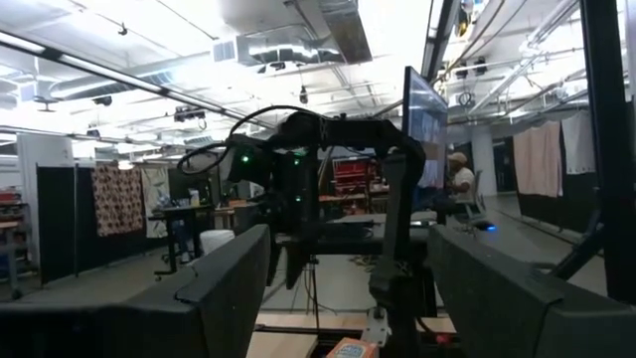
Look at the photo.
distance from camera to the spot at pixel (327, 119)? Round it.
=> Around 53 cm.
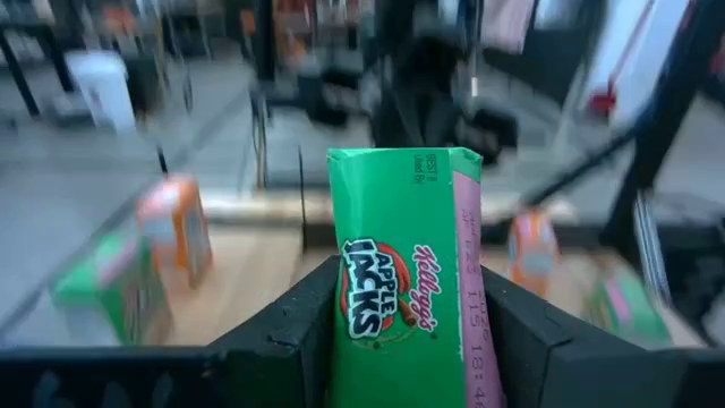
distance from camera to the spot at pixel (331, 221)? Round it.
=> Around 65 cm.
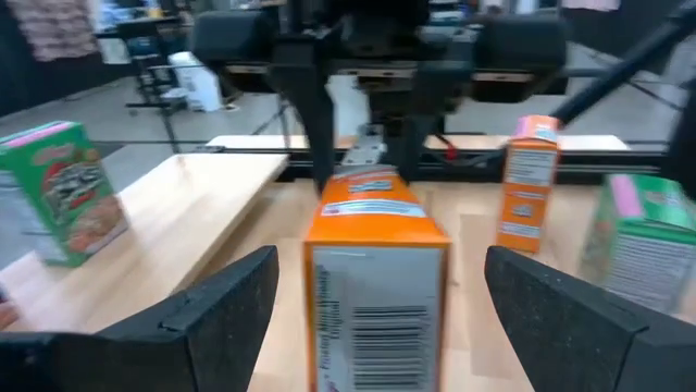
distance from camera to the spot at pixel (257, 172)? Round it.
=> Around 48 cm.
